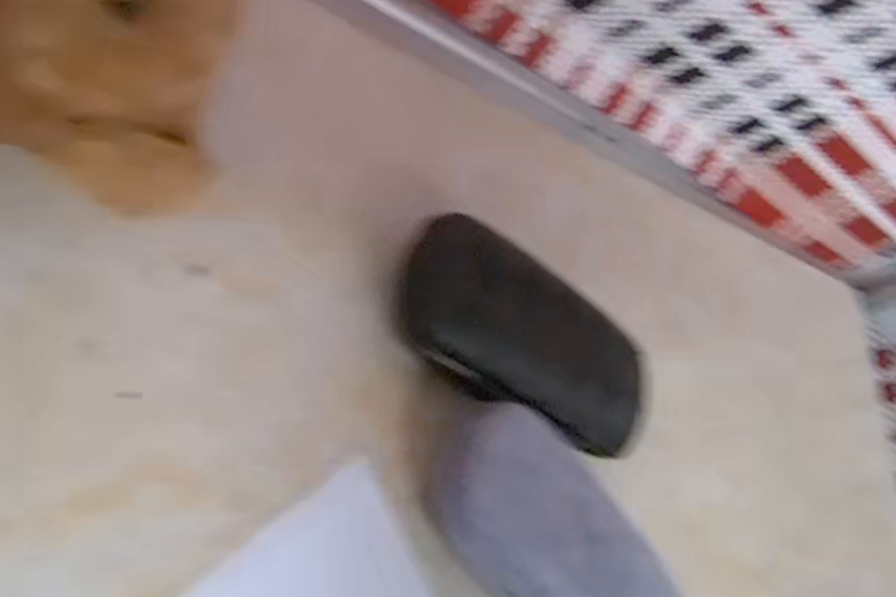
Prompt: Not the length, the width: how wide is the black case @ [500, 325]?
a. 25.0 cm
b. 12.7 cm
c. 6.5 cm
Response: c

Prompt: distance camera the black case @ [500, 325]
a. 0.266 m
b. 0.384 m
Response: b

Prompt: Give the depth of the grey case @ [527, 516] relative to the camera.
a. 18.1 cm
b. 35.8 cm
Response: b

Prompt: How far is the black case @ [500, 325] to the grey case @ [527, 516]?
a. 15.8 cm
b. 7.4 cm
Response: b

